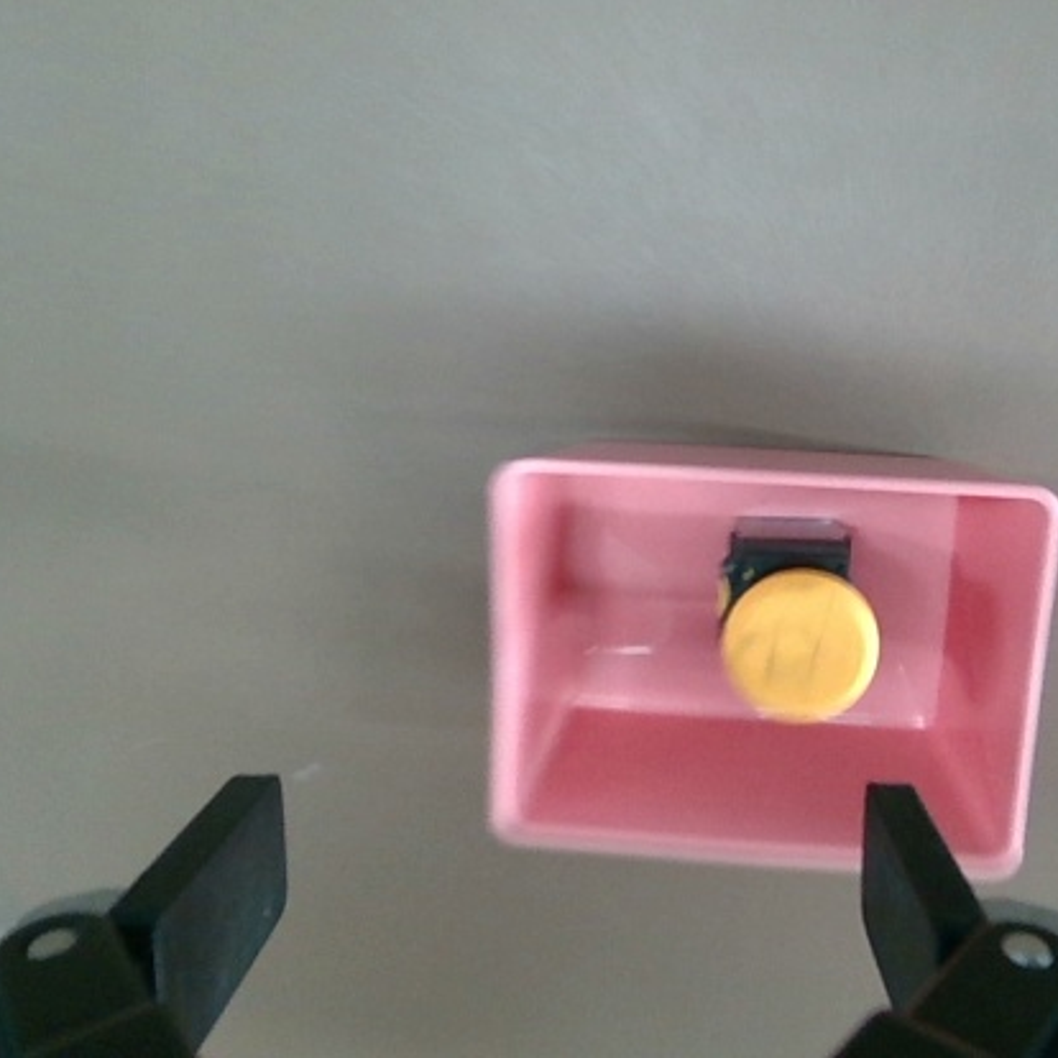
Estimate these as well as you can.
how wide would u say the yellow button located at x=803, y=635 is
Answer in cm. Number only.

4.0

